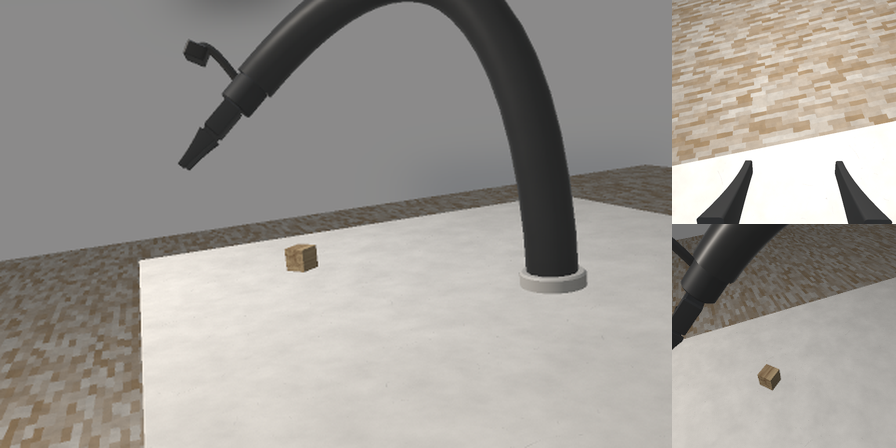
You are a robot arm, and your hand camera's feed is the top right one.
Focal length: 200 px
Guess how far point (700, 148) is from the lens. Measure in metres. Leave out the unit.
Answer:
1.22
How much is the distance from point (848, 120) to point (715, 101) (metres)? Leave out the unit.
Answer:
0.88
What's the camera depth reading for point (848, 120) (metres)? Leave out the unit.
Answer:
1.12
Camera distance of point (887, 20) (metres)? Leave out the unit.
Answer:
1.42
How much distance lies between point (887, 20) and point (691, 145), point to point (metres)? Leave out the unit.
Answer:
1.59
